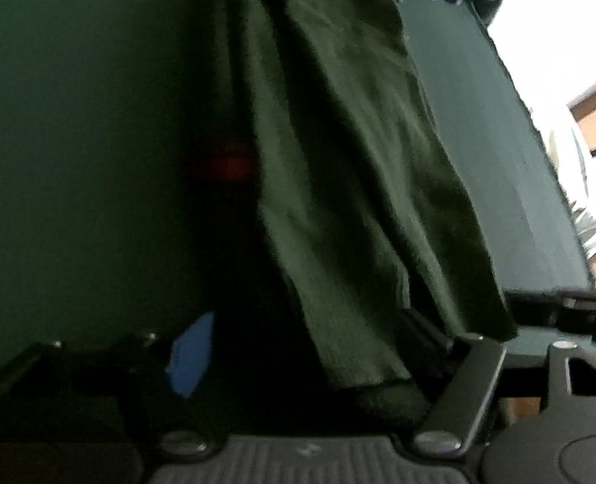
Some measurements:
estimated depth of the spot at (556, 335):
328 mm
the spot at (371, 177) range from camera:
216 mm
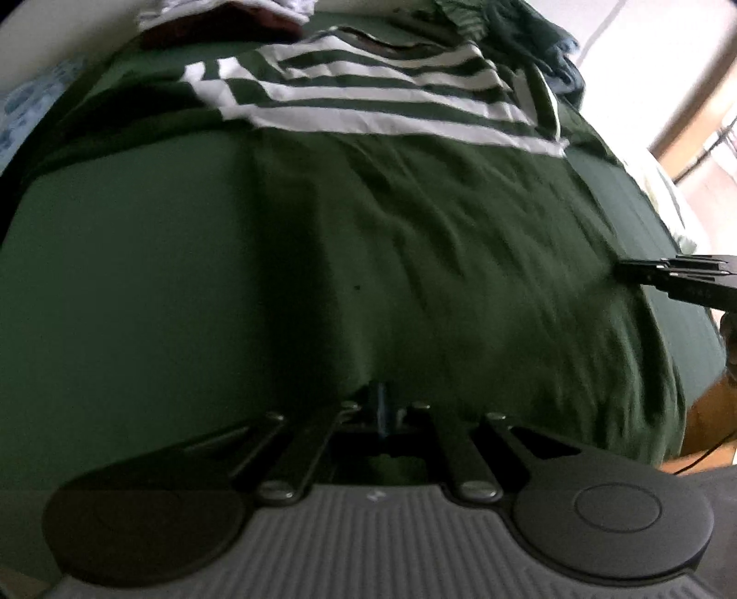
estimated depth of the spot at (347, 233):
208 mm
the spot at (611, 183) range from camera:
375 mm
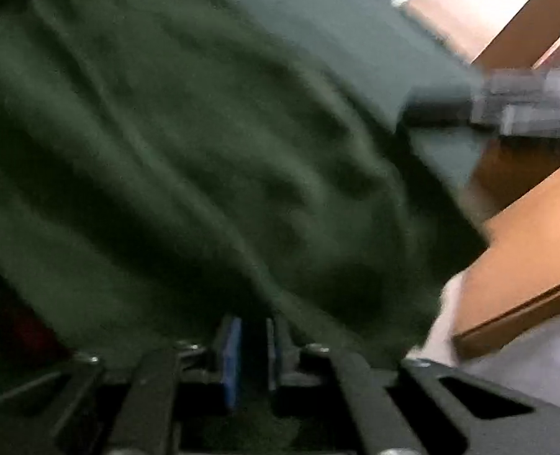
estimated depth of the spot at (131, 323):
164 mm
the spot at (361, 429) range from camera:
67 mm
